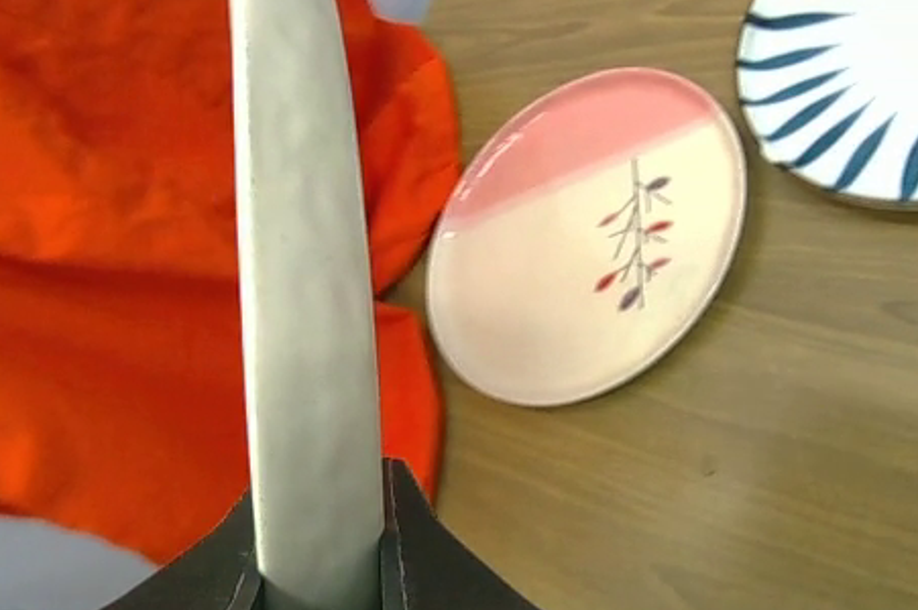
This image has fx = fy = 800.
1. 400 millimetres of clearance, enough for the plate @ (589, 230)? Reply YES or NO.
YES
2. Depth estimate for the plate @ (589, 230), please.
46.0 centimetres
